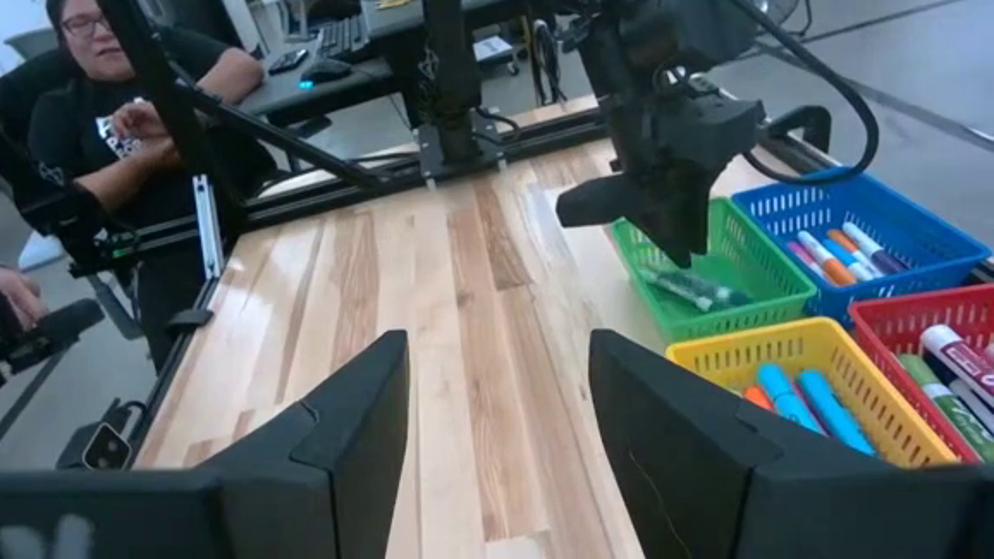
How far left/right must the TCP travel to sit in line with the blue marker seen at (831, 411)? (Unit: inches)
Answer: Right: 9.2 in.
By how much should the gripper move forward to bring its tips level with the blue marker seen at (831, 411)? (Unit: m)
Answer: About 0.194 m.
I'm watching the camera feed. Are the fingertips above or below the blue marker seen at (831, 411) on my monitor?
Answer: Above.
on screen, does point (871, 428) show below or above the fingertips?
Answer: Below.
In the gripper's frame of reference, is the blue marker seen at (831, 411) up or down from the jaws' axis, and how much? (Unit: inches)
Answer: Down: 6.4 in.
